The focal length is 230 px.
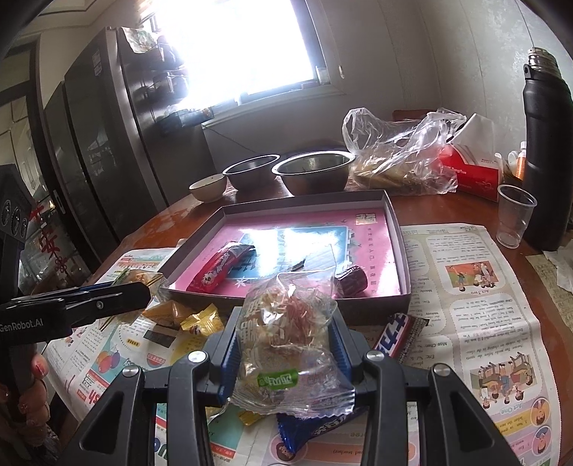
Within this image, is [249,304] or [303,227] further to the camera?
[303,227]

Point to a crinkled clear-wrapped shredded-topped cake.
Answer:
(285, 328)

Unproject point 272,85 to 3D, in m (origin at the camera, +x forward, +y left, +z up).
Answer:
(1.263, 0.091, 0.957)

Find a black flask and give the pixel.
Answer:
[549, 151]

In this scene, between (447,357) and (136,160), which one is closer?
(447,357)

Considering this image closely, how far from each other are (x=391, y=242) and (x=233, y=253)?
20.5 cm

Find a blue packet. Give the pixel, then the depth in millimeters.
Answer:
(312, 428), 108 millimeters

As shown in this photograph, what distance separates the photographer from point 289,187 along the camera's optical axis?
45.6 centimetres

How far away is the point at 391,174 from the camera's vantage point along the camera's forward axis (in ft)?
1.283

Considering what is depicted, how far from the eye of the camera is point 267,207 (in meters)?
0.413

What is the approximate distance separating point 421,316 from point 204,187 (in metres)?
0.562

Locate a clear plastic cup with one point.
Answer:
[515,215]

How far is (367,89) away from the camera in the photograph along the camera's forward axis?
3.619 ft

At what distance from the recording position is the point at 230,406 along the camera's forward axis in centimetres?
14.5

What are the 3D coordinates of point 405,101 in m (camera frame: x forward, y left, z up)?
(1.087, -0.704, 0.806)

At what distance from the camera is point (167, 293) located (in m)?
0.243

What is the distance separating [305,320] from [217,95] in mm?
1620

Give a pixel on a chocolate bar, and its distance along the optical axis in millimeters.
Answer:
(396, 335), 149 millimeters

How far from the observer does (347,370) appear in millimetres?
67

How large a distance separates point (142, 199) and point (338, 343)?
1128 millimetres

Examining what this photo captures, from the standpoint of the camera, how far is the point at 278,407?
6.8cm
